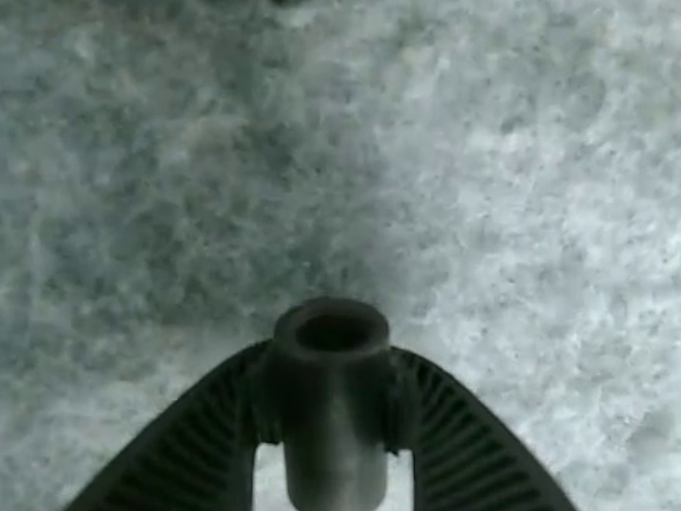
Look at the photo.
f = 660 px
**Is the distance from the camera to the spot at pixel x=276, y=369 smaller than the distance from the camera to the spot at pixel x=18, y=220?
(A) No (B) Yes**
B

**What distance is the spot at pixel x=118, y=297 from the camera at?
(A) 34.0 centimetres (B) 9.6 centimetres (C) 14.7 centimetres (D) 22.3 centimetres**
C

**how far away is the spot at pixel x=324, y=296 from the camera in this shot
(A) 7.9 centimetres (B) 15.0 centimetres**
B

